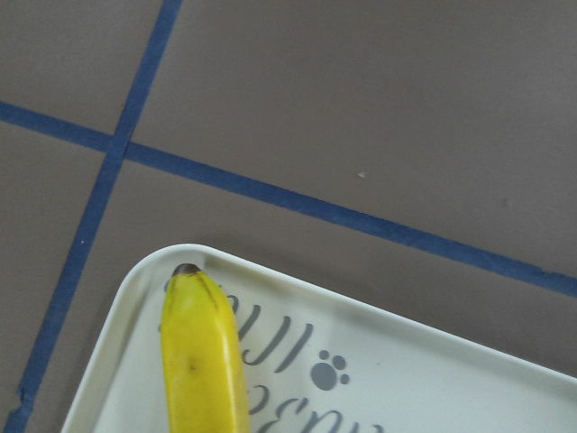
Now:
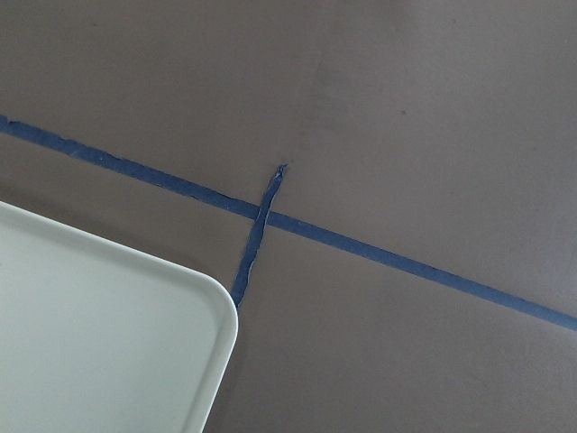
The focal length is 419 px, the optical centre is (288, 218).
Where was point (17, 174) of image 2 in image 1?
[566, 337]
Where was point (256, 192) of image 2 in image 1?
out of view
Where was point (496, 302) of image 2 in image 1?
out of view
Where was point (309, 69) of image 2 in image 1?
out of view
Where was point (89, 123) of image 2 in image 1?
out of view
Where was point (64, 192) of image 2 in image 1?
out of view
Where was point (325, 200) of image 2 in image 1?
out of view
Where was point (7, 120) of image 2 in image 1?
[547, 272]
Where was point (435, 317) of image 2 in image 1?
out of view
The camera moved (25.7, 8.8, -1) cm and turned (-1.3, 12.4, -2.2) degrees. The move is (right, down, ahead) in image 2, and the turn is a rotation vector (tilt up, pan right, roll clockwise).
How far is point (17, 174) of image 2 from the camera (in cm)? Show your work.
Same point in image 1: (566, 337)
Lens distortion: small
With the camera's turn undone = (566, 337) rotated by (1.3, -12.4, 2.2) degrees = (445, 323)
Disparity in x = 445 - 17 = 428 px
Pixels from centre = 445 - 288 = 157 px
Depth = (focal length · move right - pixels from centre · move ahead) / disparity = (419 · 25.7 - 157 · (-1)) / 428 = (10768.3 - (-157)) / 428 = 10925.3 / 428 = 25.5 cm
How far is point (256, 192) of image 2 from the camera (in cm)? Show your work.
Same point in image 1: out of view, so can't triangulate
Depth ≈ 28.9 cm
